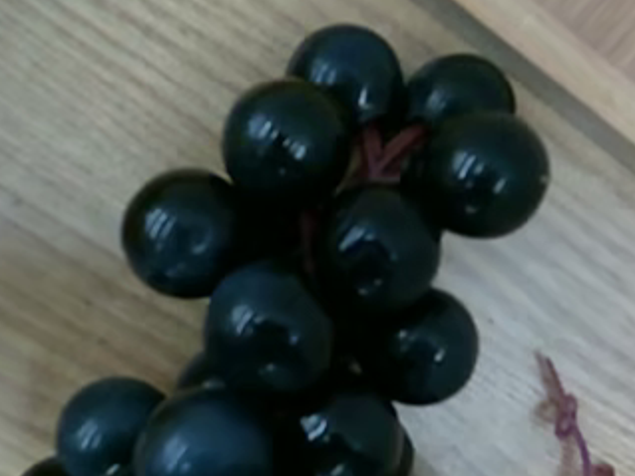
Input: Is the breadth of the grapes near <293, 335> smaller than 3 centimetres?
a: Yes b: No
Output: a
